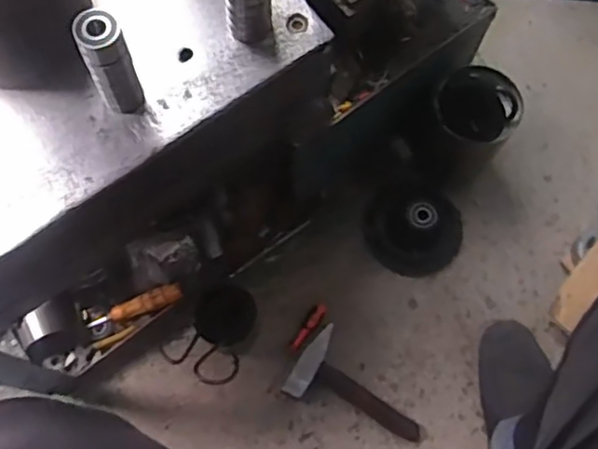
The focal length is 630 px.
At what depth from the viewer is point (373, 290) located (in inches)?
37.62

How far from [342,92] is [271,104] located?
0.495 feet

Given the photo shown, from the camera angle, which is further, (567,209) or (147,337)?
(567,209)

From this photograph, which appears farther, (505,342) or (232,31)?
(505,342)

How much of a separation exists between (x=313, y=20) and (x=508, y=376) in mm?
549

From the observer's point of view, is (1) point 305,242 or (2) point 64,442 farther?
(1) point 305,242

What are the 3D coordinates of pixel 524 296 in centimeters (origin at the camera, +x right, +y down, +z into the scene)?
(34.9, 11.2, 97.5)

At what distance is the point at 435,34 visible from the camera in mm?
782

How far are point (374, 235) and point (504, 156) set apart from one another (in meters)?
0.248

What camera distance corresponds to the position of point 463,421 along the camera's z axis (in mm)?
895

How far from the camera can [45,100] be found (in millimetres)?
542

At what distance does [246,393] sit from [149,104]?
0.490 meters

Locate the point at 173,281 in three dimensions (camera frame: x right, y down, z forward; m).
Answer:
(-0.178, 0.081, 0.885)

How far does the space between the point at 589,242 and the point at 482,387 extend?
287 millimetres

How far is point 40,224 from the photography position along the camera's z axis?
0.506 m

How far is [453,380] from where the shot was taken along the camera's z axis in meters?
0.914

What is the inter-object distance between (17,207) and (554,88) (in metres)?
0.890

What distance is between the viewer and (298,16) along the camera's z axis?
1.889ft

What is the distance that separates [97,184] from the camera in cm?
51.4

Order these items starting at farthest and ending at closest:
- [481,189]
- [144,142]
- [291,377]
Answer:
[481,189] → [291,377] → [144,142]

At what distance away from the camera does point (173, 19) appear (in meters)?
0.571

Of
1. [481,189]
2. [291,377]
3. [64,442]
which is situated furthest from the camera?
[481,189]

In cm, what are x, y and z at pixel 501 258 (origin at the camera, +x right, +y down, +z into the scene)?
(31.6, 5.3, 98.3)
